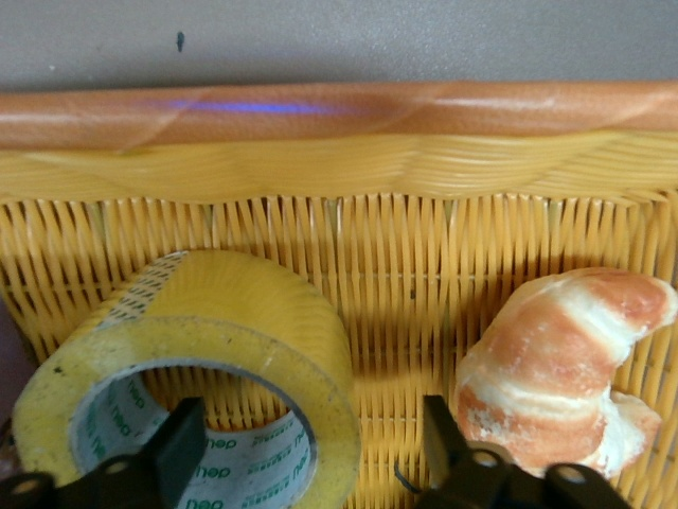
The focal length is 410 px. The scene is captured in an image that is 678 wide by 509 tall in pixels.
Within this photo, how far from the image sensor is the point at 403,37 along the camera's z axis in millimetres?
135

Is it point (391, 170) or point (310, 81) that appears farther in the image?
point (310, 81)

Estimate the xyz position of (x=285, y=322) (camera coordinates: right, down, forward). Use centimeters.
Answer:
(-1.7, 2.1, 12.8)

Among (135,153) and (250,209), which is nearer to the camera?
(135,153)

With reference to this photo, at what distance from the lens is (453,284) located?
0.538ft

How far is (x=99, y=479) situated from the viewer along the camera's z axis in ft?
0.332

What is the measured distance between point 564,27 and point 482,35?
27mm

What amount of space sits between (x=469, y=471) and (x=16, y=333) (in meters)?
0.175

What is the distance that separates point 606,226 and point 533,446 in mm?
85

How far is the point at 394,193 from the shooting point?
147 millimetres

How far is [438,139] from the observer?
0.087 metres

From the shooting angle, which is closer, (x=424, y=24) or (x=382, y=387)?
(x=424, y=24)

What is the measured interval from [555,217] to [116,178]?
0.484 feet

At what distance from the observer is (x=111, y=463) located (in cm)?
10.5

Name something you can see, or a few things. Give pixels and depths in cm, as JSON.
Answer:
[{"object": "croissant", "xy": [561, 362], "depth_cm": 13.5}, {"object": "tape", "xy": [232, 309], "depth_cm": 12.2}]

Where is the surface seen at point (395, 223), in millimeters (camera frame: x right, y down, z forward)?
(20, -12, 154)

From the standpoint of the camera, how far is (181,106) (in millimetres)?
74

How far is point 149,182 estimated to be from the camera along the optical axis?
11.7 cm
